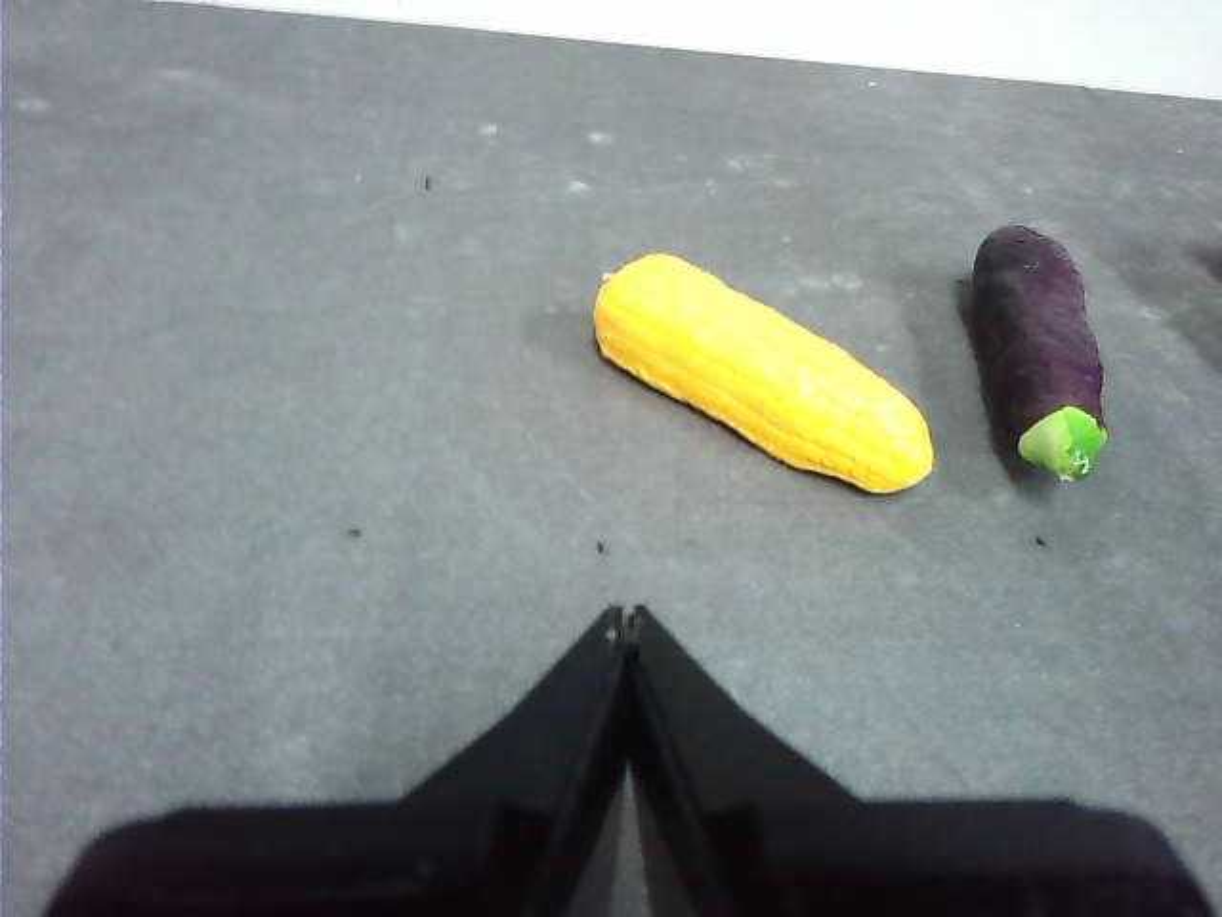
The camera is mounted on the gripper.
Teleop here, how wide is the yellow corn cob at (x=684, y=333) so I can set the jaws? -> roughly 41mm
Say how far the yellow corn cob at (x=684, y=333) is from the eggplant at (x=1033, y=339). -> roughly 138mm
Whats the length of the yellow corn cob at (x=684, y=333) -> roughly 131mm
